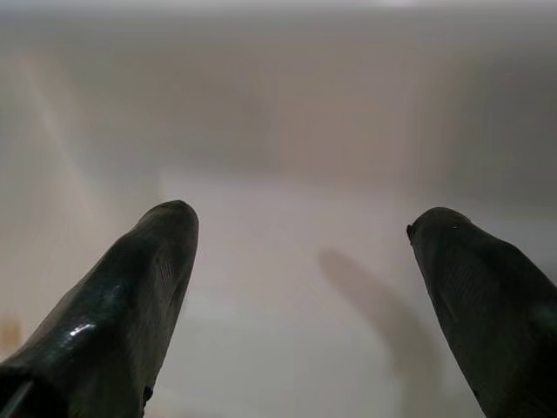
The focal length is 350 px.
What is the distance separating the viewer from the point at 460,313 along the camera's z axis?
0.249 feet

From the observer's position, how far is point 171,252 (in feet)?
0.247

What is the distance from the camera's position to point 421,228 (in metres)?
0.093

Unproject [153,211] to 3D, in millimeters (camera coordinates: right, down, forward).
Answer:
(-32, 1, 91)

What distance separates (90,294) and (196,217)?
41mm

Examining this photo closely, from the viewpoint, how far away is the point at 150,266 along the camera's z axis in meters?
0.066

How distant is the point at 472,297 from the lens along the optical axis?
2.85 inches

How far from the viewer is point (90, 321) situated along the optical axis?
0.179ft

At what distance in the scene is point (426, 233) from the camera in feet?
0.298

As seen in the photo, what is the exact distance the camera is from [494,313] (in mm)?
66

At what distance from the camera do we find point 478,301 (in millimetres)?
70

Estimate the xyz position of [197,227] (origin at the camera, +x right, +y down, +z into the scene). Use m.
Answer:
(-0.022, 0.006, 0.096)

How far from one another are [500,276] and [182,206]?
7.2 cm

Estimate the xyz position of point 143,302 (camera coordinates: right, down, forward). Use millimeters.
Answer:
(-24, 17, 62)
